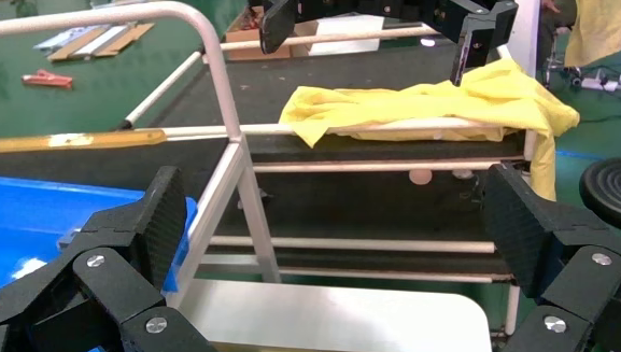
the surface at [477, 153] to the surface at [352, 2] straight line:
84.1 cm
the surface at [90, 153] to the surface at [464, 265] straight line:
109.7 cm
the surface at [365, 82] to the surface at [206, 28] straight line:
79.0 cm
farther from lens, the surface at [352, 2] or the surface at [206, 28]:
The surface at [206, 28]
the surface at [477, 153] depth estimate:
107.2 cm
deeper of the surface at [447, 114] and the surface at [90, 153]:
The surface at [447, 114]
